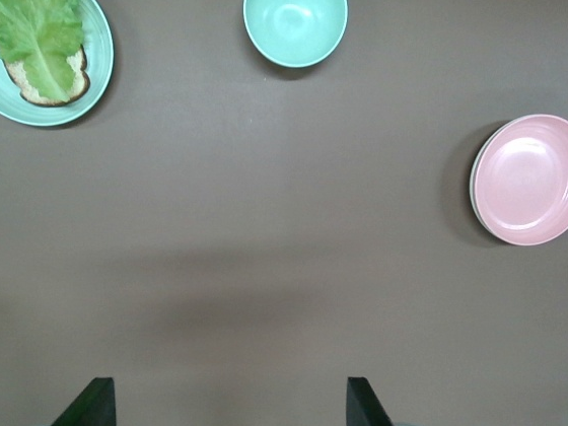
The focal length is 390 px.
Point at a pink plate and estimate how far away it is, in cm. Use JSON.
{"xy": [528, 180], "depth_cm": 60.9}
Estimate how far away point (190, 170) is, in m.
0.578
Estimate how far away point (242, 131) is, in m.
0.573
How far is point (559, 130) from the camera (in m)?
0.586
